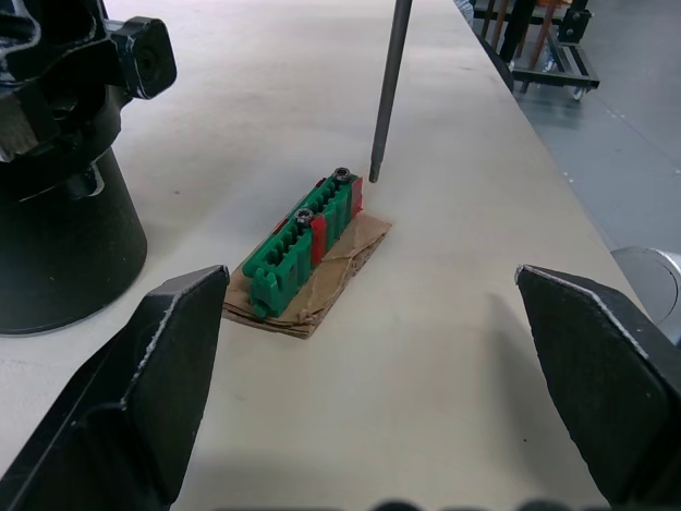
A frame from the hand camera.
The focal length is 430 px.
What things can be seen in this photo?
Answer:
A green block with red parts and screws on a piece of cardboard, a thin dark metal rod, black gripper parts, a pale tabletop, and a wheeled frame on the floor behind.
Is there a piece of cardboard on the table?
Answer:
Yes, there is.
Q: distance between the spot at pixel column 290, row 92 and the spot at pixel column 624, row 347, in inches? Reply in plain English.
Answer:
Roughly 6.8 in.
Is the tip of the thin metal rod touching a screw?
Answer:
No, it isn't.
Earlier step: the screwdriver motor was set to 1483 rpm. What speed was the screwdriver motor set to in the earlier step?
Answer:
It was set to 1483 rpm.
